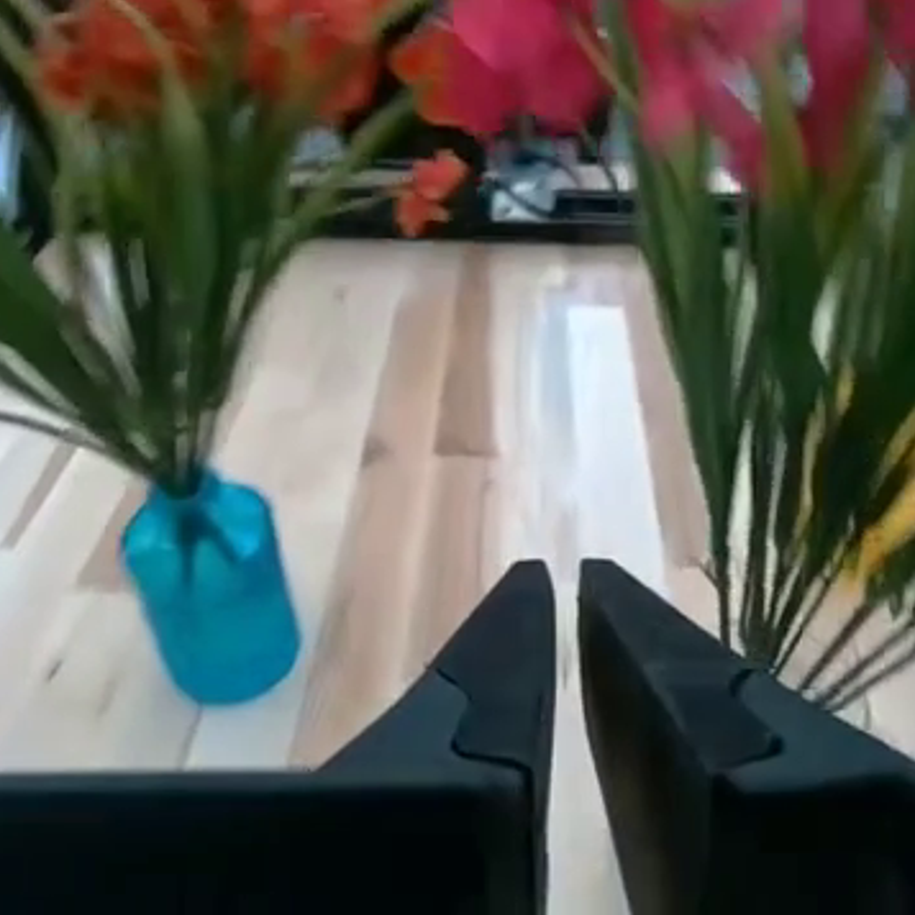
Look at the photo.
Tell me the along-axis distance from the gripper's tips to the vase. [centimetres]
20.4 centimeters
